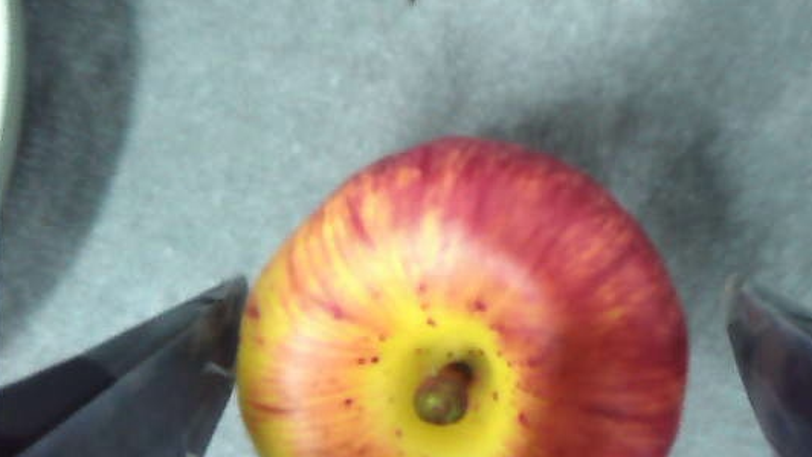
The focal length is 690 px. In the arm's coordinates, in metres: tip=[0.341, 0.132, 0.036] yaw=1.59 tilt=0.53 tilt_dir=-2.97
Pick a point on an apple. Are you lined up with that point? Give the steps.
Apple: pixel (458, 333)
Going straight down, the gripper lands at: (492, 295)
Error right in the picture ≈ -0.001 m
Error up in the picture ≈ -0.004 m
Picture right, in the arm's axes = (cos(yaw), sin(yaw)) = (cos(1.59), sin(1.59)) = (-0.019, 1.000)
Picture up, in the arm's axes = (-sin(yaw), cos(yaw)) = (-1.000, -0.019)
Move = error right × picture right + error up × picture up = -0.001 × (-0.019, 1.000) + (-0.004) × (-1.000, -0.019) = (0.004, -0.001) m
Goal = tip + move = (0.341, 0.132) + (0.004, -0.001) = (0.345, 0.131) m
Length of the move = √(0.004² + (-0.001)²) = 0.004 m
Lined up (within 0.02 m)? 0.004 < 0.02, so yes
